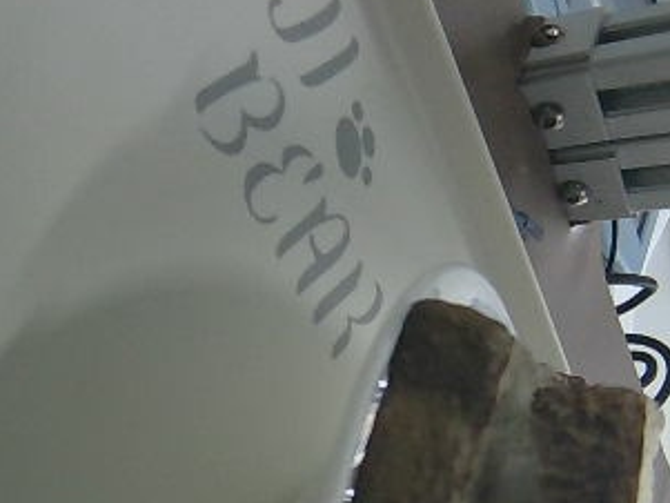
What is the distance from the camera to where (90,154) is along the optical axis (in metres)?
0.183

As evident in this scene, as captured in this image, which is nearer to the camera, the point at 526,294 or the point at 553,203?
the point at 526,294

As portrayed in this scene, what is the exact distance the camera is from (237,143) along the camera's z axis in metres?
0.220

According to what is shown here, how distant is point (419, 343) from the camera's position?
0.635 ft

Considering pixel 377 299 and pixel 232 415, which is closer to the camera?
pixel 232 415

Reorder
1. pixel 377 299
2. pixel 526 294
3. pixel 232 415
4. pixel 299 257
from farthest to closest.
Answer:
1. pixel 526 294
2. pixel 377 299
3. pixel 299 257
4. pixel 232 415

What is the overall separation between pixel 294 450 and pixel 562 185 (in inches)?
7.12

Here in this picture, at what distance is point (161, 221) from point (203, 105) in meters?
0.028

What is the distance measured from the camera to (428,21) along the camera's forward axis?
10.92 inches

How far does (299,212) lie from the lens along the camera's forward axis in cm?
23.9

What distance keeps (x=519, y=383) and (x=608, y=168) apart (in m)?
0.185

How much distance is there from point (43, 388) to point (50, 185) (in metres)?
0.035

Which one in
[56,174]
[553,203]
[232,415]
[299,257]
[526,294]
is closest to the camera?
[56,174]

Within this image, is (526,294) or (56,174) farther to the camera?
(526,294)

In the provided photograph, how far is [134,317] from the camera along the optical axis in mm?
189

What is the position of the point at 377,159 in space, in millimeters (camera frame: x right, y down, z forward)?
(10, -23, 270)

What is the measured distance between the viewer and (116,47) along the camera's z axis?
19.1 centimetres

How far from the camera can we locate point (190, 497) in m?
0.199

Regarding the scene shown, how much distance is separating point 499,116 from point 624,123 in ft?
0.145

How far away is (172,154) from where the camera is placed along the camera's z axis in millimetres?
202

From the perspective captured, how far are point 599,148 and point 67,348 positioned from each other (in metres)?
0.236

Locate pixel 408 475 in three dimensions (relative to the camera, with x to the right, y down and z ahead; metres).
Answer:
(0.013, 0.039, 0.183)

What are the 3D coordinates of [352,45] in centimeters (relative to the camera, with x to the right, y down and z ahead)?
(0.4, -5.0, 26.3)
